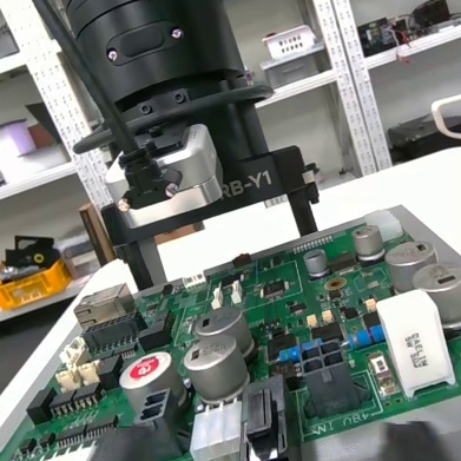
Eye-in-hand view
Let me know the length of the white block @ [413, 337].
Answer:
2.8cm
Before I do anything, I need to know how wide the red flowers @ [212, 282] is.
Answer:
No red flowers in this image
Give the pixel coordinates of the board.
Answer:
[354, 326]
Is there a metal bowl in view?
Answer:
Nope
